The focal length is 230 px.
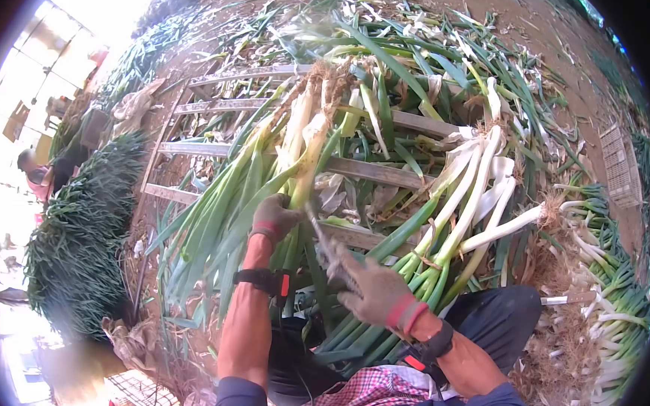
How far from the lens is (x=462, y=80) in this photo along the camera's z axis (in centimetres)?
53.0

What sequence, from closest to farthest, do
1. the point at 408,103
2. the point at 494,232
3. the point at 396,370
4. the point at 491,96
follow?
the point at 396,370 < the point at 494,232 < the point at 491,96 < the point at 408,103

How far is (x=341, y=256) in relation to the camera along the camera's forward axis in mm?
373

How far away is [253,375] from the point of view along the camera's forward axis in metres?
0.239

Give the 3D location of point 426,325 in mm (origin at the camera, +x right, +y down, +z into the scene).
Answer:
(144, 167, 265)

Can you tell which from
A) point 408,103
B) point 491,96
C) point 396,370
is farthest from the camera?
point 408,103

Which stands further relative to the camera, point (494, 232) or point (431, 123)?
point (431, 123)

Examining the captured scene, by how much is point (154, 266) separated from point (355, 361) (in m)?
1.235

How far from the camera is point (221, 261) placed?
0.517 meters

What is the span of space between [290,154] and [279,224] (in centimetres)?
20.4

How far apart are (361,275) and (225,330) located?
221 mm

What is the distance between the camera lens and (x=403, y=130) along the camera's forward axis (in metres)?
0.805

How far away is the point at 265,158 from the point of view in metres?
0.566

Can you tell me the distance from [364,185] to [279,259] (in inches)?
14.94

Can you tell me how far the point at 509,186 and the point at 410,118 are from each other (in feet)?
1.023

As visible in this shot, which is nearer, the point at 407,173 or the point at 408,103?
the point at 407,173

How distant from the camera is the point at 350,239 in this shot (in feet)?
1.748

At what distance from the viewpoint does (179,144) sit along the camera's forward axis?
2.376ft

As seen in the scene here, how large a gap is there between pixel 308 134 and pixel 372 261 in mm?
299

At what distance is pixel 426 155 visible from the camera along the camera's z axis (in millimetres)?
723

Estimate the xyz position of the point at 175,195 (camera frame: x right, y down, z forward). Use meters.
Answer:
(-0.516, -0.036, 0.677)

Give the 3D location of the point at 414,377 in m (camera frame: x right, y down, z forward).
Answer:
(0.172, 0.320, 0.314)

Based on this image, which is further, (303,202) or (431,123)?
(431,123)
